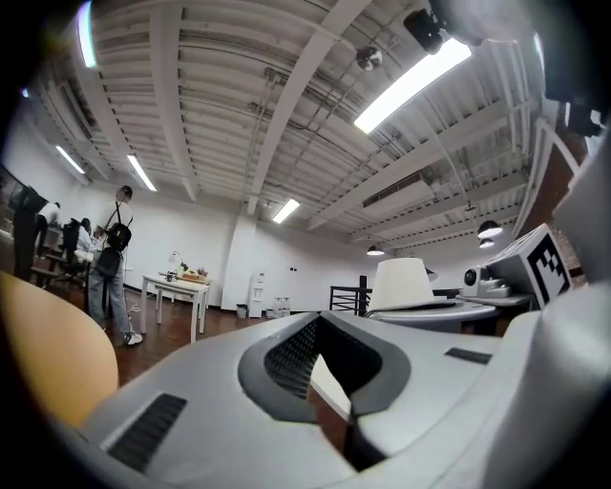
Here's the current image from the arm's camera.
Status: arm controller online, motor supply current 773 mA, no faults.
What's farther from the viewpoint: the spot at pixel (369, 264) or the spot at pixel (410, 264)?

spot at pixel (369, 264)

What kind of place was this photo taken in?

It was taken in a large indoor room with white walls, a dark floor and exposed ceiling beams.

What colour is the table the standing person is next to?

The table is white.

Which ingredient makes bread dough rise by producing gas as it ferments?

Yeast

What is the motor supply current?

773 mA

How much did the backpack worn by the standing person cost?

Can't tell from the photo.

